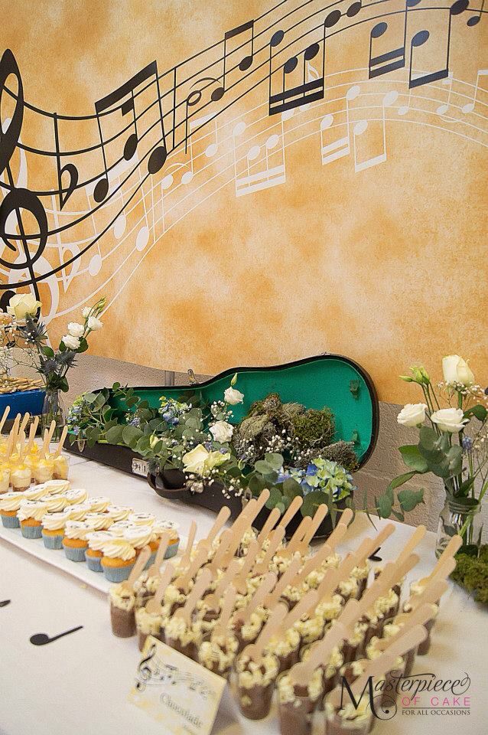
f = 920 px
The wooden stick at (266,632) has a depth from the camera of 1.19 m.
The distance between the lens and the violin case is 2.02 m.
Judging by eye, the moss clump at (313,427) is 1.81 m from the camera.
Taking depth into account, the moss clump at (313,427) and the wooden stick at (266,632) are 0.67 m apart.
The z-distance from the camera to the point at (193,32) is 2.12 m.
